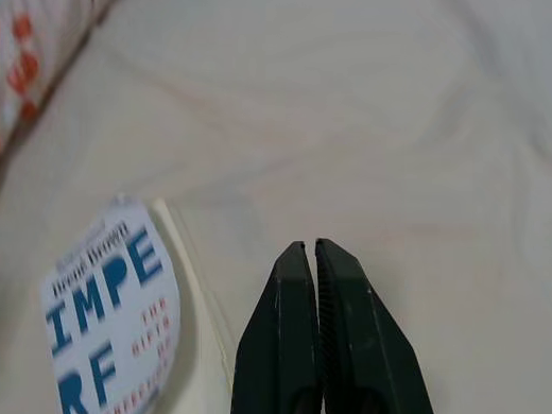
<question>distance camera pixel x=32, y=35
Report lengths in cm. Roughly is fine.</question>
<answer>Around 44 cm.</answer>
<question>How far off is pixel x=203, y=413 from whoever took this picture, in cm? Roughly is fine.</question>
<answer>Roughly 29 cm from the viewpoint.</answer>
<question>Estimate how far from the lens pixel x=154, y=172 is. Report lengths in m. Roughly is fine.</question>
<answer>I'd estimate 0.40 m.</answer>
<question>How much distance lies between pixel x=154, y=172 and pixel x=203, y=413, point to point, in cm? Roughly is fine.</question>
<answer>About 21 cm apart.</answer>
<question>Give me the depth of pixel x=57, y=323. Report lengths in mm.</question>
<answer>345 mm or so.</answer>
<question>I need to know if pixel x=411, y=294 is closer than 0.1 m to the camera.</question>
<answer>no</answer>
